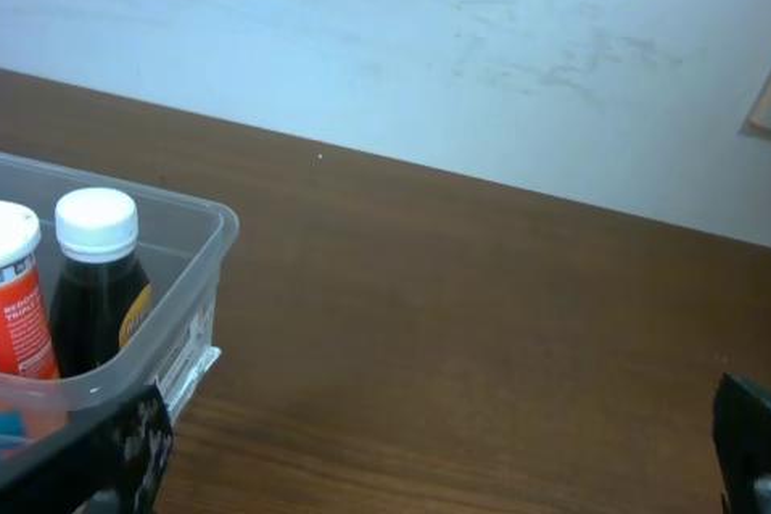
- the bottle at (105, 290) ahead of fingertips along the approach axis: 120 mm
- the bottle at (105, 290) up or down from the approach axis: Down
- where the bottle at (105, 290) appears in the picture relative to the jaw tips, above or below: Above
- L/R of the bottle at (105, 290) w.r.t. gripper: Left
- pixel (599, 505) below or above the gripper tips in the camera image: Below
